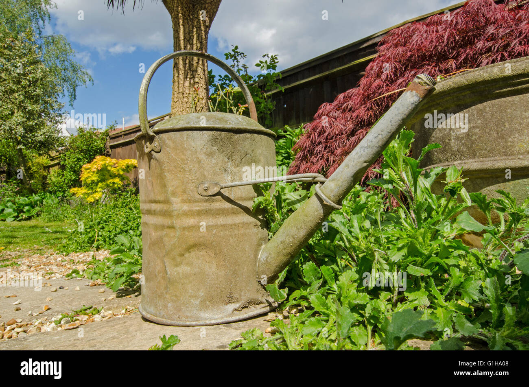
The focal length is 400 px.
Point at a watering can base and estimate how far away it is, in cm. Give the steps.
Pixel: (213, 321)
Edge pixels: (142, 315), (276, 307)
Size in the image = sqrt((276 - 142)**2 + (315 - 307)**2) = 134 px
True size ~ 21.4 cm
Distance = focal length * true size / size in the image = 400 * 21.4 / 134 = 63.9 cm
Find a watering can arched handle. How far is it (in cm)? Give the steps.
Pixel: (188, 54)
Edge pixels: (140, 91), (239, 77)
Size in the image = sqrt((239 - 140)**2 + (91 - 77)**2) = 100 px
True size ~ 16.8 cm
Distance = focal length * true size / size in the image = 400 * 16.8 / 100 = 67.2 cm
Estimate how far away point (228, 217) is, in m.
0.644
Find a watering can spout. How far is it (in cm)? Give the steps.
Pixel: (339, 183)
Edge pixels: (259, 280), (430, 77)
Size in the image = sqrt((430 - 259)**2 + (280 - 77)**2) = 265 px
True size ~ 37.5 cm
Distance = focal length * true size / size in the image = 400 * 37.5 / 265 = 56.6 cm
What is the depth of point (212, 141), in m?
0.635
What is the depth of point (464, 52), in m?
0.880
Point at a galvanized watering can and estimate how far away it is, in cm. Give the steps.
Pixel: (219, 203)
Edge pixels: (141, 300), (427, 76)
Size in the image = sqrt((427 - 141)**2 + (300 - 76)**2) = 363 px
True size ~ 57.3 cm
Distance = focal length * true size / size in the image = 400 * 57.3 / 363 = 63.1 cm
